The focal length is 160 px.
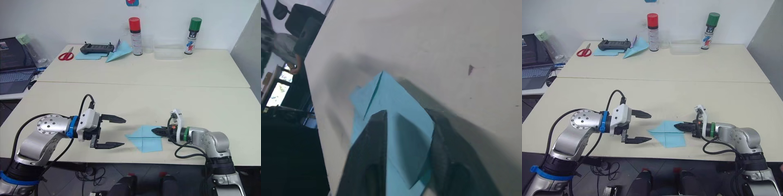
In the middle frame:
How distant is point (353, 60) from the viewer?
9.44 inches

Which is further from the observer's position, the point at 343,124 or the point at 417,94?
the point at 343,124

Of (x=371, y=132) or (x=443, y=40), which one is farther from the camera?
(x=443, y=40)

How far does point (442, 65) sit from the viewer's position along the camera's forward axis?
11.5cm

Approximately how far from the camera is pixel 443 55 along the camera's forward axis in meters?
0.118

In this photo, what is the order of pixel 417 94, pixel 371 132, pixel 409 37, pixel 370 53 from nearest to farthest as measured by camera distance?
pixel 371 132
pixel 417 94
pixel 409 37
pixel 370 53

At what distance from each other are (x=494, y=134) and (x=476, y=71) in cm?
3.8

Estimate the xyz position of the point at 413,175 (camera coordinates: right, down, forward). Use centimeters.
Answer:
(1.2, 4.2, 8.5)

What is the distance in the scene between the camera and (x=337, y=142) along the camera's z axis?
0.190m

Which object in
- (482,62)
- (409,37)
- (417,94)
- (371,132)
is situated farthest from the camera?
(409,37)

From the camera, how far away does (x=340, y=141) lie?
185 mm

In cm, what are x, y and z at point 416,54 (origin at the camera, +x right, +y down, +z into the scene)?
(2.1, -3.7, 14.0)

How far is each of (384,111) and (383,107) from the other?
0.105 ft

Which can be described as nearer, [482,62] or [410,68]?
[482,62]

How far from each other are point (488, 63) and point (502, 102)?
0.025 metres

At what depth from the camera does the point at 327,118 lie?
24.0 centimetres

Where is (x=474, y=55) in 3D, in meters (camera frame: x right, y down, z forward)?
(0.052, -0.026, 0.100)

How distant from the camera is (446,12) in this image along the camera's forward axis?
130mm

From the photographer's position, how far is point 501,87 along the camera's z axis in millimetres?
83

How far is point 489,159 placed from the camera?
75 mm

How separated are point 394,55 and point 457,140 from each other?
11.7cm

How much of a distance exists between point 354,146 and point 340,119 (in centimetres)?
14.8

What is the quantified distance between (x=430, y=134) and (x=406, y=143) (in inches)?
0.69
